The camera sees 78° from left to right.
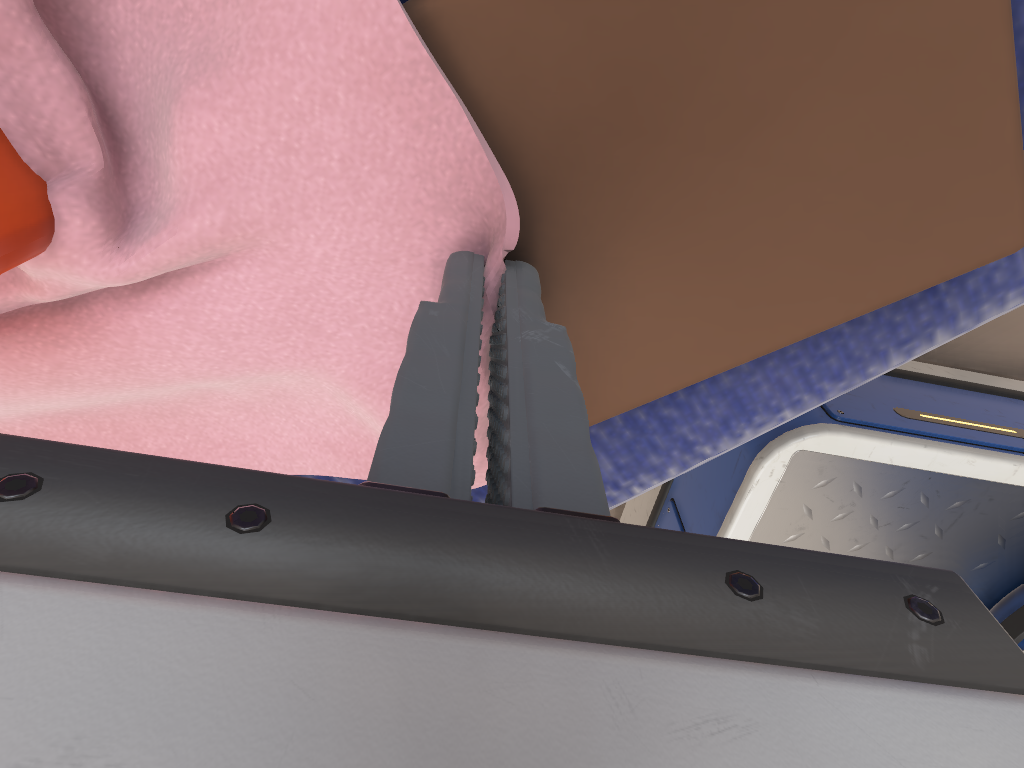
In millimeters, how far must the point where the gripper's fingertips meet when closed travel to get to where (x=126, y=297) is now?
117

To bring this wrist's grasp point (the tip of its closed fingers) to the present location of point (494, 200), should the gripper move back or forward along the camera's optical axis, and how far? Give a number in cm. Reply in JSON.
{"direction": "back", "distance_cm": 2.2}

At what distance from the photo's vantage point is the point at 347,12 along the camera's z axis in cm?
16.7

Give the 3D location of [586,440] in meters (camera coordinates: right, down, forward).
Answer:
(0.014, 0.011, 0.119)

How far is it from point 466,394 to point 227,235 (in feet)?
0.362

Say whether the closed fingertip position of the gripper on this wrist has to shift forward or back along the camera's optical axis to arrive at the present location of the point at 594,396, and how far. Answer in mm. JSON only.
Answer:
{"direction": "forward", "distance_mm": 24}

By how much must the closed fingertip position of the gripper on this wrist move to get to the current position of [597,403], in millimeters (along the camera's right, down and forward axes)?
(39, 37, 26)

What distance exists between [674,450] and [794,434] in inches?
9.23

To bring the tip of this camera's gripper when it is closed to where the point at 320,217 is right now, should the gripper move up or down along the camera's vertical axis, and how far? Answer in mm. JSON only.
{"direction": "up", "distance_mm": 20}

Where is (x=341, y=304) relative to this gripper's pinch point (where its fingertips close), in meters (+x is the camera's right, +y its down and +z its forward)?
(-0.048, 0.004, 0.001)

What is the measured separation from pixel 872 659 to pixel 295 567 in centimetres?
6.4

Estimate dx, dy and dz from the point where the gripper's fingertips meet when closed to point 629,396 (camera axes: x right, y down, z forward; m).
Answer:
(0.050, 0.034, 0.024)

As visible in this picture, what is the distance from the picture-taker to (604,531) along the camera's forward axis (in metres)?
0.081

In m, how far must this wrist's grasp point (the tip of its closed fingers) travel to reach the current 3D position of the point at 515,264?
0.014

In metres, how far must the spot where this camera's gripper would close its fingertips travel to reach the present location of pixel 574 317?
0.031

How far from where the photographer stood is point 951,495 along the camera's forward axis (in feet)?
1.600

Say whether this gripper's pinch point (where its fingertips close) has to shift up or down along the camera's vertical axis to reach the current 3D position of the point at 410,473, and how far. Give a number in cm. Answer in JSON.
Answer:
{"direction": "down", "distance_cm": 4.4}

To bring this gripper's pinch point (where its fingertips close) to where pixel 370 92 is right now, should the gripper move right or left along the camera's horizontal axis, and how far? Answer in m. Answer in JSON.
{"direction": "left", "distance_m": 0.031}

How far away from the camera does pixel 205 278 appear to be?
0.204 meters

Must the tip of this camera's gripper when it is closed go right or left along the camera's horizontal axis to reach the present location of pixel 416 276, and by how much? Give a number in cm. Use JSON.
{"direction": "left", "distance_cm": 2.3}
